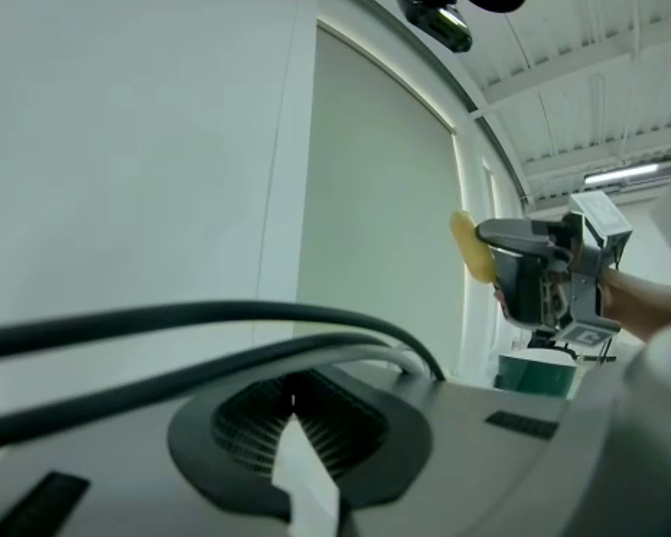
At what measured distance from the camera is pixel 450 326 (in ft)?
4.71

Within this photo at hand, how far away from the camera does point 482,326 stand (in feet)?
4.93

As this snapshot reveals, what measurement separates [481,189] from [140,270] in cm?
205.0

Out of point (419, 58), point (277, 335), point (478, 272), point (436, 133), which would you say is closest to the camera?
point (478, 272)

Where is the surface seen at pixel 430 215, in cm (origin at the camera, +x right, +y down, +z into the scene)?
(57.2, -30.2, 125.5)

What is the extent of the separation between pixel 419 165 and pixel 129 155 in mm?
1363

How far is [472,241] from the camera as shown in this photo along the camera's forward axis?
0.24m

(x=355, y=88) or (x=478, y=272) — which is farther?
(x=355, y=88)

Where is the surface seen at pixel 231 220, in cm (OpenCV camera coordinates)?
(-21.0, -9.8, 40.2)

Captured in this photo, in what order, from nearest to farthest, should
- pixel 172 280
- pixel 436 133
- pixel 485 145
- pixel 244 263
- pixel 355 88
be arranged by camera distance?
1. pixel 172 280
2. pixel 244 263
3. pixel 355 88
4. pixel 436 133
5. pixel 485 145

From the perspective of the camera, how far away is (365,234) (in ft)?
2.94

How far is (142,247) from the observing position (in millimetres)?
294

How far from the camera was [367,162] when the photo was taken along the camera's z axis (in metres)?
0.91

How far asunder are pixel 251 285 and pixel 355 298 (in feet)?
1.65

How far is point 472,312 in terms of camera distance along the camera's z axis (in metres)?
1.56

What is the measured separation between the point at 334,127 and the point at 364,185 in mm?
276

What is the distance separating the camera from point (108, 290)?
0.26 metres

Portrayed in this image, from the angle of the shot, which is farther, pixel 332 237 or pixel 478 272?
pixel 332 237

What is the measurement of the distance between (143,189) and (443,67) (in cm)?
204.4

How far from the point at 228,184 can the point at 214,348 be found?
34.2 cm

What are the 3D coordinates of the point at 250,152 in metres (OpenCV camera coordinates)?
(-0.186, -0.263, 0.422)

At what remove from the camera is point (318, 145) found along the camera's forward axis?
0.75 metres

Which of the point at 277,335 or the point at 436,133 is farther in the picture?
the point at 436,133
